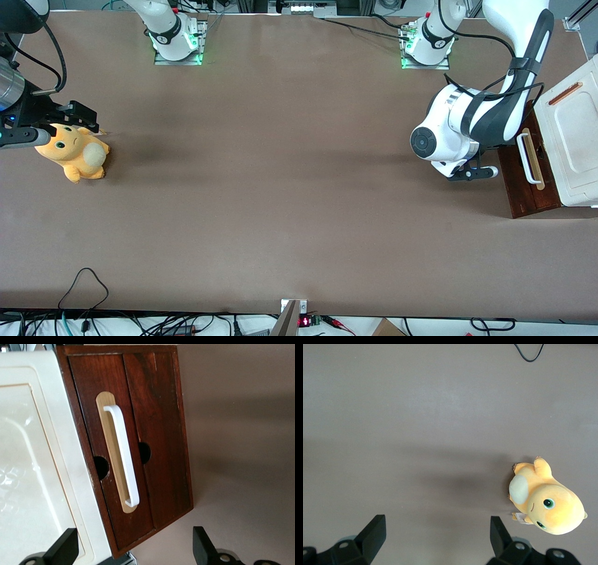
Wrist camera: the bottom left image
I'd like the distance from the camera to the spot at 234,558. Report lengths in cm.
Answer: 10.0 centimeters
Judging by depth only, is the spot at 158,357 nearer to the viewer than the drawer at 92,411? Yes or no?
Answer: No
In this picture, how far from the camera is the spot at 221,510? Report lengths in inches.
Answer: 14.8 inches
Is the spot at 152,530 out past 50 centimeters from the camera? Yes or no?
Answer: No
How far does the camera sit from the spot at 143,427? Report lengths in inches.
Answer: 13.3 inches
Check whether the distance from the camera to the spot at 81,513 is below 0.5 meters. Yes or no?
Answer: Yes
